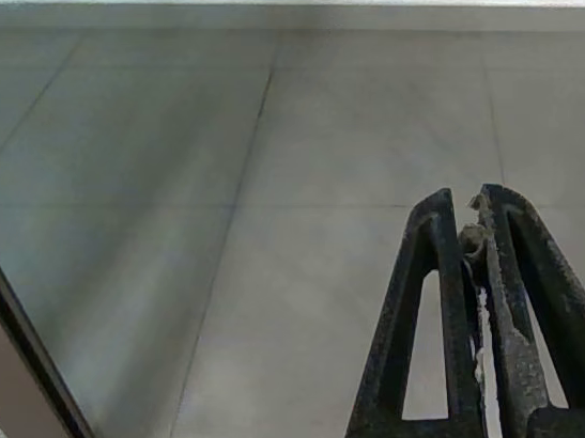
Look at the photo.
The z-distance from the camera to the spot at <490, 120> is 1.5 metres.
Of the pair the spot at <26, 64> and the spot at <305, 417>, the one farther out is the spot at <26, 64>.
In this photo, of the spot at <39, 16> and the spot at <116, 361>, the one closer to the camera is the spot at <116, 361>.
